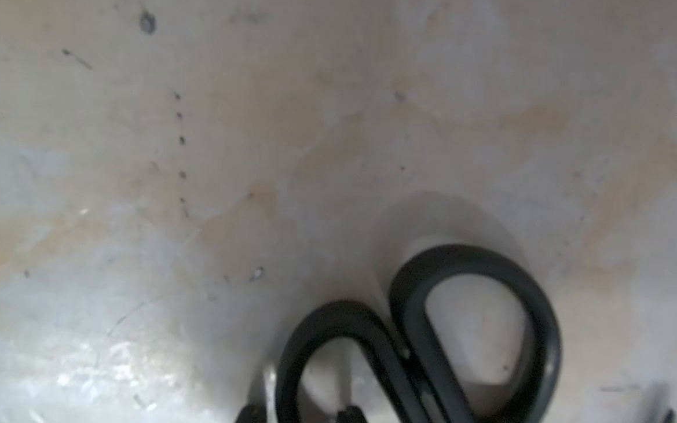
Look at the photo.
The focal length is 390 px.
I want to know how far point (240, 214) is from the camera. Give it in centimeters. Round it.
about 8 centimeters
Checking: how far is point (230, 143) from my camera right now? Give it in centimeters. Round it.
about 8 centimeters
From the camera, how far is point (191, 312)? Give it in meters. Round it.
about 0.09 meters
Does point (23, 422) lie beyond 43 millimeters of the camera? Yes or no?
yes
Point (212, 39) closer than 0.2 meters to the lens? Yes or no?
yes
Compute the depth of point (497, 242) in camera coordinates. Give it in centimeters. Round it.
about 10 centimeters
